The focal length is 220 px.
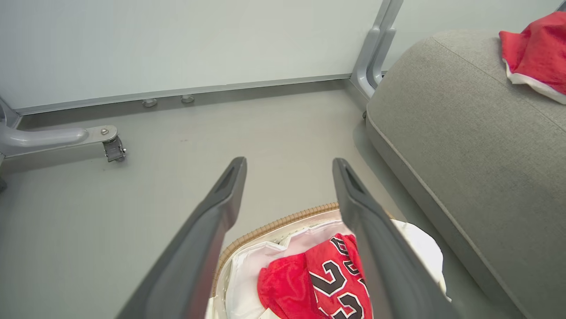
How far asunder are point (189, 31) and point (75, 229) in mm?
476

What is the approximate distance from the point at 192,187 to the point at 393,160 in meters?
0.46

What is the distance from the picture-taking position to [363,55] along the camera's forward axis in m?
0.71

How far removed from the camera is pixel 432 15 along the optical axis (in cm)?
65.3

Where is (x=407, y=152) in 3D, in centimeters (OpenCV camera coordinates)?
(27.3, -3.7, 47.4)

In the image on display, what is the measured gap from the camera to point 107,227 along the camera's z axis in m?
0.38

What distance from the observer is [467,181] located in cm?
37.8

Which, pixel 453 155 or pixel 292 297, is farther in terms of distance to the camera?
pixel 453 155

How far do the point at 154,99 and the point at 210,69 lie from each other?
0.564 feet

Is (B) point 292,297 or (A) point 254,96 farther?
(A) point 254,96

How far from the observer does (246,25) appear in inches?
21.07

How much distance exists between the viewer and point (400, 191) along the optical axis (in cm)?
54.2

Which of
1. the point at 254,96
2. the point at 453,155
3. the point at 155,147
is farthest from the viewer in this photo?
the point at 254,96

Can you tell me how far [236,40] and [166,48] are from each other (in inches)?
6.76

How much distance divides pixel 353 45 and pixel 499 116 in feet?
1.56

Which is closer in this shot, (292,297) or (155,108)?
(292,297)

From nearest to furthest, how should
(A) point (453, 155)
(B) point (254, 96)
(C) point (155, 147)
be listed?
(A) point (453, 155) → (C) point (155, 147) → (B) point (254, 96)

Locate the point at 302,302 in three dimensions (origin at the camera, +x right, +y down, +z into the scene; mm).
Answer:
(26, 182, 294)

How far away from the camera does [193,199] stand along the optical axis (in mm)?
435

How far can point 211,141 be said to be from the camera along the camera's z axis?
532mm

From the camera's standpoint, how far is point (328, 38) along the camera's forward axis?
63.4cm

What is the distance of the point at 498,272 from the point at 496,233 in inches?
2.91

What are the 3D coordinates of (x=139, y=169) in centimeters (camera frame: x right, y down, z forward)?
(-30.6, 0.1, 45.3)
